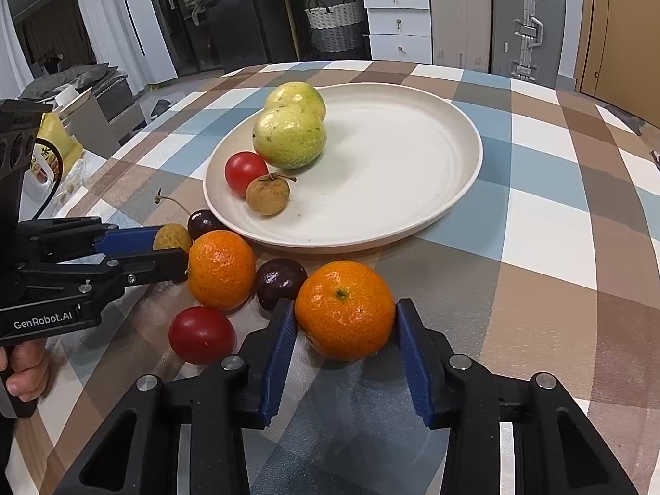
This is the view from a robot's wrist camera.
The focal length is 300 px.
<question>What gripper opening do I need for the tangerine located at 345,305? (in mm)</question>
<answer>43 mm.</answer>
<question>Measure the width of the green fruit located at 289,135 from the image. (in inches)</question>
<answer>2.4 in.</answer>
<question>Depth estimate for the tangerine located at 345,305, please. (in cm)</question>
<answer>12.3 cm.</answer>
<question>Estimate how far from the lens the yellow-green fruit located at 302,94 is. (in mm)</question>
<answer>262 mm.</answer>
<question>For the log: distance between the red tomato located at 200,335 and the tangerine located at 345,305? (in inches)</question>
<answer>3.2 in.</answer>
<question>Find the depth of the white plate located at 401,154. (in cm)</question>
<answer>25.8 cm.</answer>
